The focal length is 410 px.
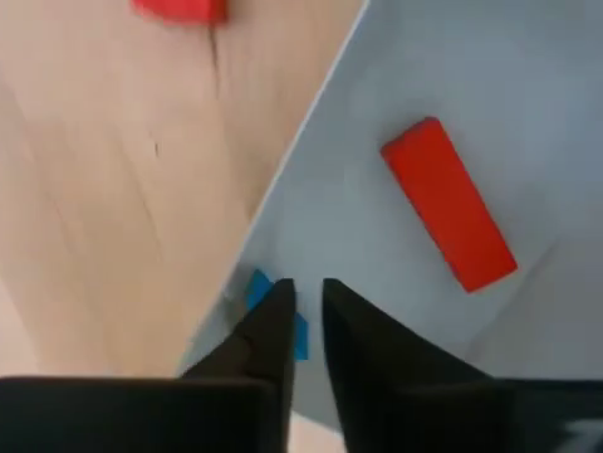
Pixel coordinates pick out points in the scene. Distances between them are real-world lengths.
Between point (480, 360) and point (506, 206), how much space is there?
0.275 feet

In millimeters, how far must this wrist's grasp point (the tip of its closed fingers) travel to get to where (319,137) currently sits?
104

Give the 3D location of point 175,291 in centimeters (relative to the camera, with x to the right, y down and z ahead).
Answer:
(-6.9, 3.5, 21.7)

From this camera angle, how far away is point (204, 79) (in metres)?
0.18

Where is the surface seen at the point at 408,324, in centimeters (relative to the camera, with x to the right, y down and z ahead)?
(5.7, 5.2, 22.2)

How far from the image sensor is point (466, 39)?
18.2 cm

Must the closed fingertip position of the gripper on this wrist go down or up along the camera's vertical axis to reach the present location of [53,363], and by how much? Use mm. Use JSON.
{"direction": "down", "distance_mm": 61}

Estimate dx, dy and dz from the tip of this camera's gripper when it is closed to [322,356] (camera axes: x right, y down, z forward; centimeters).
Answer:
(1.0, 5.2, 11.6)

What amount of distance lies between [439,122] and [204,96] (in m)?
0.11

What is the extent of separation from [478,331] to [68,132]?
0.23 meters

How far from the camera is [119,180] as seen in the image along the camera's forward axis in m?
0.20

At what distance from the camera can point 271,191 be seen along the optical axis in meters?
0.20

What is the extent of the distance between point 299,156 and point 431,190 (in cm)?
6.2

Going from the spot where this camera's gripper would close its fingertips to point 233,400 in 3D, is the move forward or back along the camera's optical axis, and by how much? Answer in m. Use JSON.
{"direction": "back", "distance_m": 0.074}

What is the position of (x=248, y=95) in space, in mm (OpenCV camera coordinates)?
(-25, -61, 187)

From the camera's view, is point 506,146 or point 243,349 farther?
point 506,146

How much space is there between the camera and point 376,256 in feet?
0.69

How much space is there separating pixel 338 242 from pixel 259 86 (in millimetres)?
85

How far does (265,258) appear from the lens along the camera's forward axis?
0.697 ft

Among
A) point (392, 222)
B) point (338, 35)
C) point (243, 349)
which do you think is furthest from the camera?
point (392, 222)

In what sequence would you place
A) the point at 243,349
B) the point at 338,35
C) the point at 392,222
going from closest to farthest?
the point at 243,349 → the point at 338,35 → the point at 392,222

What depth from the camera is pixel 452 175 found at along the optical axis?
183 mm

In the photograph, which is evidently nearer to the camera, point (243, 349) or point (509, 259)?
point (243, 349)

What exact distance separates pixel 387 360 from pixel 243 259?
0.502ft

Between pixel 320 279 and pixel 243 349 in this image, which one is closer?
pixel 243 349

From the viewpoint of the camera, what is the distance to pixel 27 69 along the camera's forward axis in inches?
7.13

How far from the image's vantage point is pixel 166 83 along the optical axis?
0.18 metres
